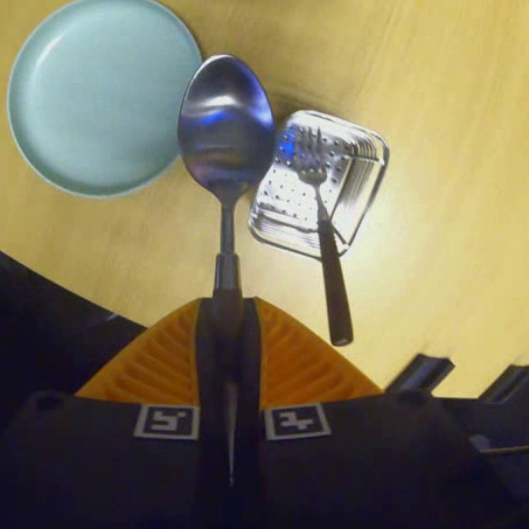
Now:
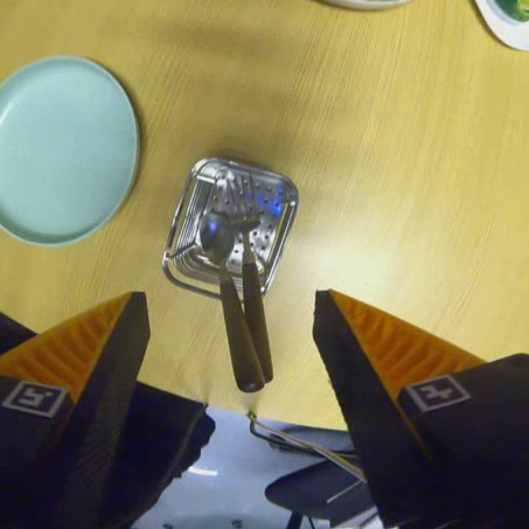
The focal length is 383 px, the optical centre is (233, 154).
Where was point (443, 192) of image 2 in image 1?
[489, 160]
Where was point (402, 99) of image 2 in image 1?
[460, 68]
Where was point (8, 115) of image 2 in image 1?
[50, 55]
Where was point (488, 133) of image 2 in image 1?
out of view
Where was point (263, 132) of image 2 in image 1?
[328, 87]
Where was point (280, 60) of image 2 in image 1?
[349, 16]
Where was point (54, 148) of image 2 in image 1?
[102, 92]
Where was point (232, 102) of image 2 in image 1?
[299, 53]
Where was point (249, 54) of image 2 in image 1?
[317, 7]
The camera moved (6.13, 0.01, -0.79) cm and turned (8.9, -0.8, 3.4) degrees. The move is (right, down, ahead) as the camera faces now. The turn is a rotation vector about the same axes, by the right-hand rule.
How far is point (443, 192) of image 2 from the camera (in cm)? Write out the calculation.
Same point in image 1: (489, 160)
Lens distortion: too large to triangulate
Estimated depth ≈ 31.5 cm
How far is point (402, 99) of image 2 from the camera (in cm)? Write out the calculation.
Same point in image 1: (460, 68)
Lens distortion: too large to triangulate
Estimated depth ≈ 33.4 cm
